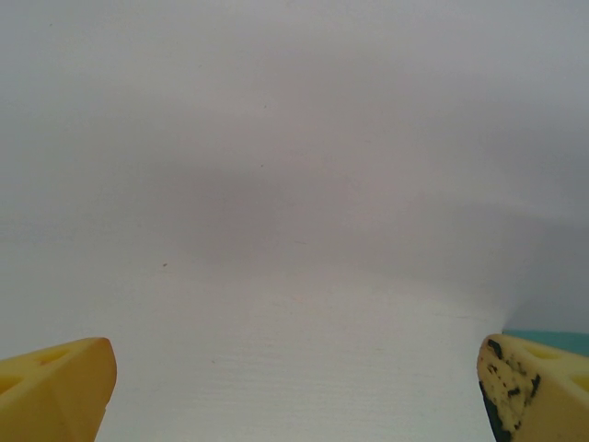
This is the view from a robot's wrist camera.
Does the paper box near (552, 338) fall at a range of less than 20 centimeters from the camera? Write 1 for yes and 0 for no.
0
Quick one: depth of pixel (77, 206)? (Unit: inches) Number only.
8.6
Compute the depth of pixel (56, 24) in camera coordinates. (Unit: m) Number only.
0.241
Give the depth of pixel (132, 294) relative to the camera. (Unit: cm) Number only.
21.3
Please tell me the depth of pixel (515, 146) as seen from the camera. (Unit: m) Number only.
0.304
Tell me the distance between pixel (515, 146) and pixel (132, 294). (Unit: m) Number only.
0.318
